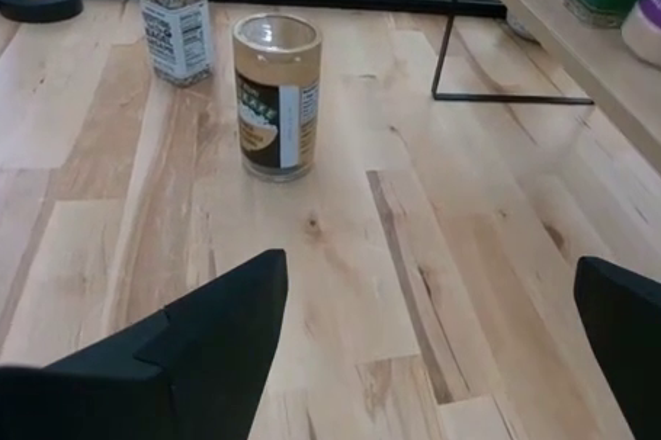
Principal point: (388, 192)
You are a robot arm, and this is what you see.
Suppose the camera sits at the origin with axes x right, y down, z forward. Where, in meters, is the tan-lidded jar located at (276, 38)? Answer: (-0.078, -0.106, 0.323)
